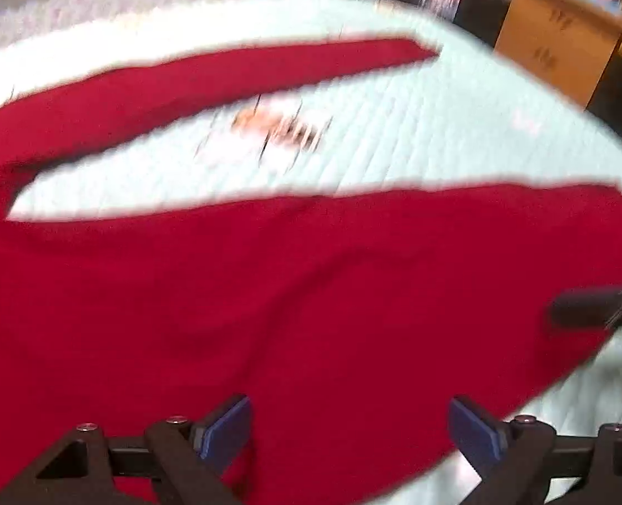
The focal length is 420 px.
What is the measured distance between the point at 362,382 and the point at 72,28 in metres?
0.831

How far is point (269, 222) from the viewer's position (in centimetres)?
24.1

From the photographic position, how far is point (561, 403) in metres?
0.182

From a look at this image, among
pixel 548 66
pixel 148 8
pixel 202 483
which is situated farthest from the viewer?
pixel 548 66

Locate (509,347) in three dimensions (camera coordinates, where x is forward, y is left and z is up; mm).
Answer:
(201, -107, -50)

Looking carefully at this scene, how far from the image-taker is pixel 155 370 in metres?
0.164

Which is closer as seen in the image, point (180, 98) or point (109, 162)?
point (109, 162)

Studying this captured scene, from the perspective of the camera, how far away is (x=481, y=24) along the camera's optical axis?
1170 mm

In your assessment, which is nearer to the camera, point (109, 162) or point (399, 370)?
point (399, 370)

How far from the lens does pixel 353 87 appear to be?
1.424ft

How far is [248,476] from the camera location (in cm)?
14.1

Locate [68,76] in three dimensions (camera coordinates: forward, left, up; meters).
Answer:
(0.422, 0.308, 0.229)

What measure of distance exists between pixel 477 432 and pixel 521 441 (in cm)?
2.5

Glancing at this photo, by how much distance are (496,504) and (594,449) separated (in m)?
0.034

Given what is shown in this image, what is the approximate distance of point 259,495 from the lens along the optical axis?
0.136 metres

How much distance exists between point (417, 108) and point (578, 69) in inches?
38.55

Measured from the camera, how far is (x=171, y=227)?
0.761 feet

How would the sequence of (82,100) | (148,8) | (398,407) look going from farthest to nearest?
1. (148,8)
2. (82,100)
3. (398,407)

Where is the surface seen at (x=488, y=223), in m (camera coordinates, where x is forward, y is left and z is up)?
(0.267, -0.122, 0.023)

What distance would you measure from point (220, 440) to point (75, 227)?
18.6 centimetres

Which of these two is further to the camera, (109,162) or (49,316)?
(109,162)

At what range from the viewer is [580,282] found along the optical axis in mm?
243

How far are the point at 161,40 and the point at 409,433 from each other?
598 millimetres
